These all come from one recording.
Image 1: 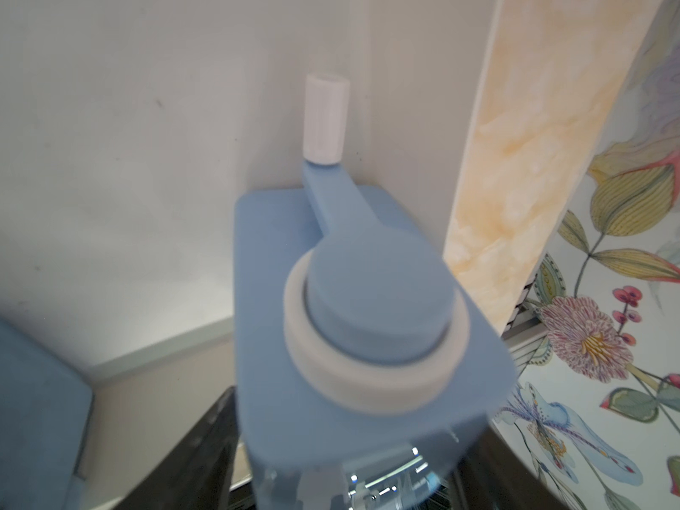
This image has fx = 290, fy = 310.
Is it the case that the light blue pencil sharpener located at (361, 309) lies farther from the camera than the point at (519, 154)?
Nope
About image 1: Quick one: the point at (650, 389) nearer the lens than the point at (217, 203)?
Nope
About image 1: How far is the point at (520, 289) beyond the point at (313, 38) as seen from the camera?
6.1 inches
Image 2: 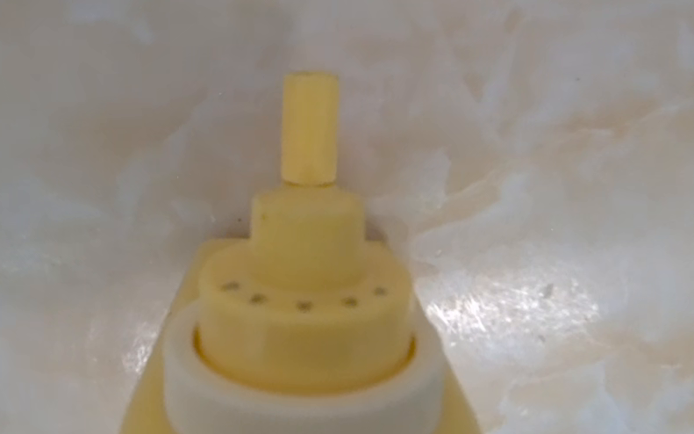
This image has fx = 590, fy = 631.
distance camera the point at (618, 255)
5.7 inches
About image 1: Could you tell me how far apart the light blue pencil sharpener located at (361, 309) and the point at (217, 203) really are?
2.7 inches
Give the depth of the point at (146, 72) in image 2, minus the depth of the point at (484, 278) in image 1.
-2.8 inches
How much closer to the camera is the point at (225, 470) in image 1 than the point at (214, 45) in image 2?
1.4 inches
